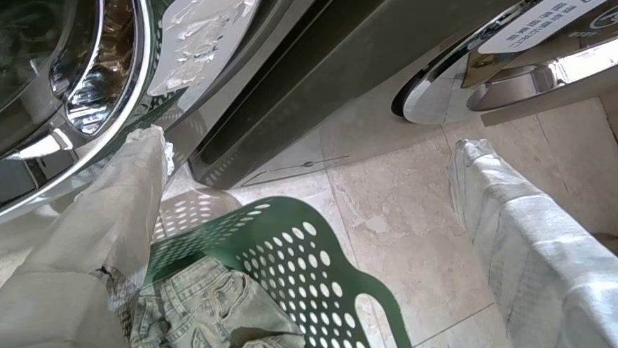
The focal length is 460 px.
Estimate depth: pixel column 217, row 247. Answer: 65.8 centimetres
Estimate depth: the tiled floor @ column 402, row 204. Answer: 103.2 centimetres
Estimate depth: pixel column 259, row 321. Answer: 68.0 centimetres
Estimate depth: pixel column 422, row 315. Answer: 97.0 centimetres
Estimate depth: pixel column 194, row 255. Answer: 71.0 centimetres
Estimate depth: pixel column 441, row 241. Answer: 105.5 centimetres
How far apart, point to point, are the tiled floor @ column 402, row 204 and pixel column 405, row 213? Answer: 2.1 centimetres
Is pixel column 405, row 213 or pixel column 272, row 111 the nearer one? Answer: pixel column 272, row 111
